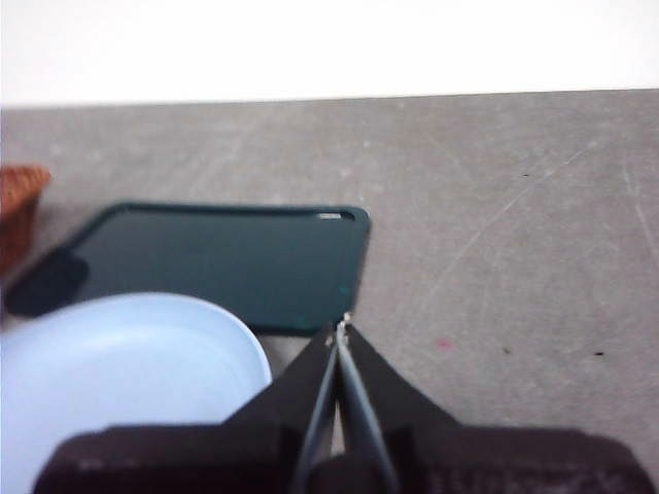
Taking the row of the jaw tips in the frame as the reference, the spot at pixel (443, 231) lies above it.
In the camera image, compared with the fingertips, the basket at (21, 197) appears higher.
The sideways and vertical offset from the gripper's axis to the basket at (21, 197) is 256 mm left and 28 mm down.
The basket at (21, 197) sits 368 mm from the gripper's fingertips.
